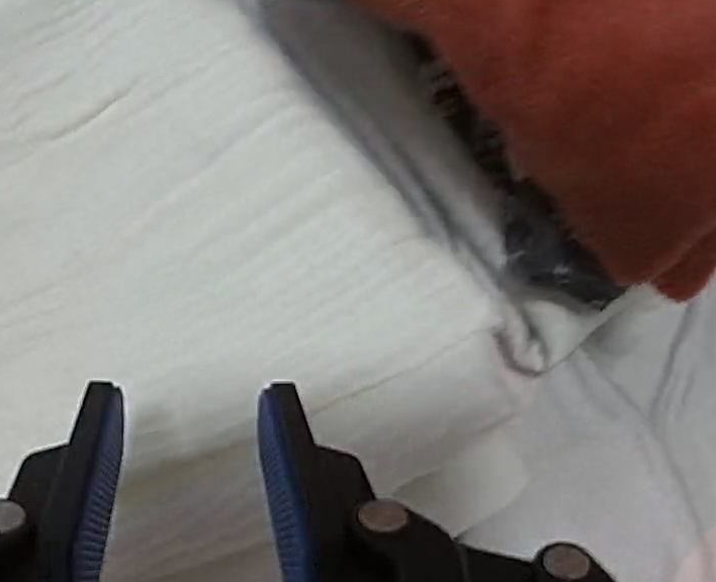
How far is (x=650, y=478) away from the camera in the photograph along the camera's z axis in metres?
0.249

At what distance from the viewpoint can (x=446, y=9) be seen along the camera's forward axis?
20.2 cm

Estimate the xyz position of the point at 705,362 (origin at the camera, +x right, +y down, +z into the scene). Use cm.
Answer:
(17.5, 3.7, 27.3)

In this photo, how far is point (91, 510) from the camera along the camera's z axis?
80 mm

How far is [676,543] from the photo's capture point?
0.774 feet

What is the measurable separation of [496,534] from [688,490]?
9.7cm

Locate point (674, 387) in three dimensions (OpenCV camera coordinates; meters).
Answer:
(0.153, 0.047, 0.268)

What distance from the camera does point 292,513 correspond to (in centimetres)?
8.4

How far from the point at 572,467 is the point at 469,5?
185 mm

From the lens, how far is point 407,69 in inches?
10.86

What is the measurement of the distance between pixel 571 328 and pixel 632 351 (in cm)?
4.5

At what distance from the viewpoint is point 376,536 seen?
7.7cm

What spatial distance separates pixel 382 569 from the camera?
0.243ft

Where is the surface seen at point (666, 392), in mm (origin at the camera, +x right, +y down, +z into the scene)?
(148, 48, 266)

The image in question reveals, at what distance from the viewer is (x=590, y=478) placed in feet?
0.812

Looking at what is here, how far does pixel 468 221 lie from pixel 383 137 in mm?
53
